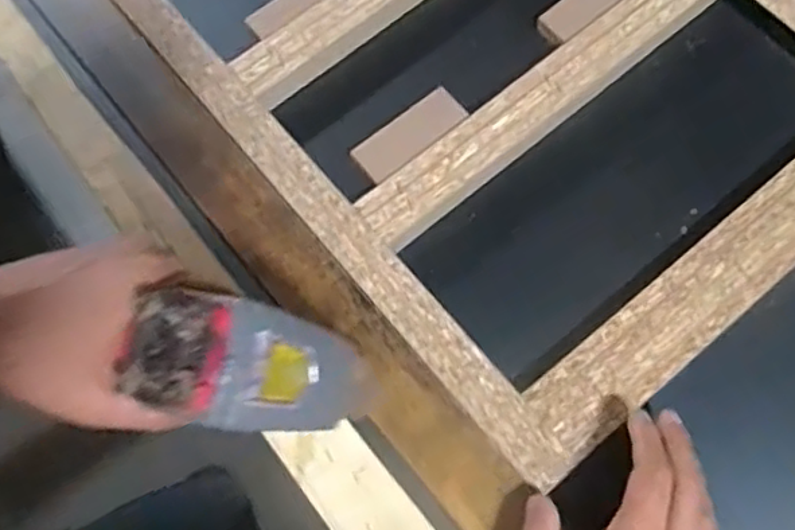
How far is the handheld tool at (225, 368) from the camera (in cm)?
33.6
